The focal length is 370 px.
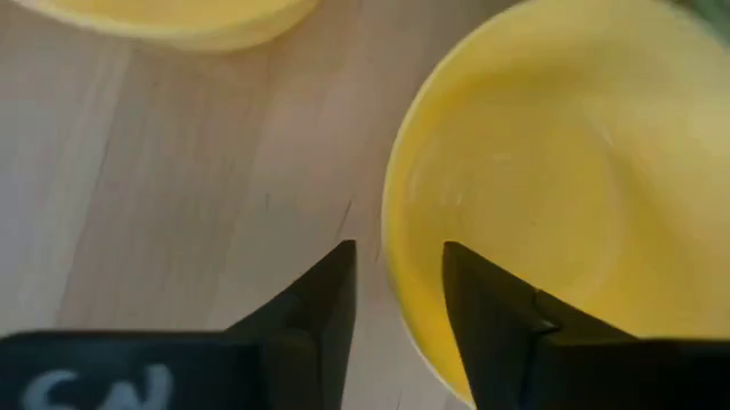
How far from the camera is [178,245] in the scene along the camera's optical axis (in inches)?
5.62

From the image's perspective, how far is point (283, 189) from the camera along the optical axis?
152 mm

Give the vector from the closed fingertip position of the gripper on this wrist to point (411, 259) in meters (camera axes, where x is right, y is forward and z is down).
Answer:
(0.005, 0.013, 0.001)

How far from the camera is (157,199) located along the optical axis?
0.469 feet

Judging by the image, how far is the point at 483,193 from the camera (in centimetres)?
13.4

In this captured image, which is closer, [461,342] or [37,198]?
[461,342]

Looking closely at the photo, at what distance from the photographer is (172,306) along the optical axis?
0.461 feet

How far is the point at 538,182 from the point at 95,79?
0.576 feet

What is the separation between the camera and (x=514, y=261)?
0.446ft

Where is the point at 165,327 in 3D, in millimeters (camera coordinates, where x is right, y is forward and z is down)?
(-76, 140, 48)

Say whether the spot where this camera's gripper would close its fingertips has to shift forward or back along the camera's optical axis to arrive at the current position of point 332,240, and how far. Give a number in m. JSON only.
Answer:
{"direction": "forward", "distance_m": 0.045}

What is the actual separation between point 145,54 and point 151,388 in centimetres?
15.2

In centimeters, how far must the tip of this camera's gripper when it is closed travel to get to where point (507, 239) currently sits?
5.0

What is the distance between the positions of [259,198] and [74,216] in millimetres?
68

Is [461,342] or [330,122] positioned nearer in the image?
[461,342]

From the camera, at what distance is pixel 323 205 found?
15.5 centimetres

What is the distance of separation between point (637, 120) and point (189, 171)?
168 millimetres

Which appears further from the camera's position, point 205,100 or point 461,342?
point 205,100

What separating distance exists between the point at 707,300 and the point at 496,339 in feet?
0.322

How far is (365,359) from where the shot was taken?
151mm

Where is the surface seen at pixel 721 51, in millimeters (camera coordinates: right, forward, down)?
(107, 109, -45)

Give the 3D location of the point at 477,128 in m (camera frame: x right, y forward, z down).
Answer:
(0.041, 0.133, -0.027)

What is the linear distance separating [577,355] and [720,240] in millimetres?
112

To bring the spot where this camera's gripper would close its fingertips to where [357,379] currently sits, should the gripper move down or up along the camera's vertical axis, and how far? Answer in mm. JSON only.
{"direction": "down", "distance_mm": 55}

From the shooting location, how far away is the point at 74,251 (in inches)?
5.34
